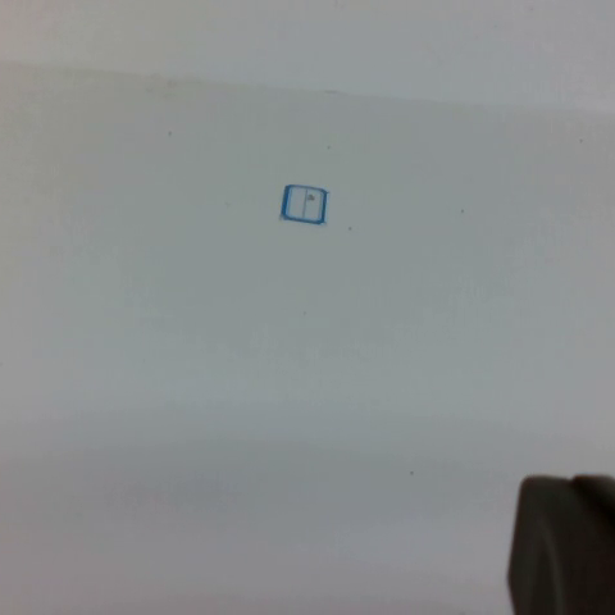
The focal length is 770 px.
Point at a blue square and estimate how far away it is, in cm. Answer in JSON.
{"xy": [306, 201], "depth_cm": 38.8}
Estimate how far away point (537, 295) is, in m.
0.36
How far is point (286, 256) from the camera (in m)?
0.35
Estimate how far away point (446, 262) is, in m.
0.37
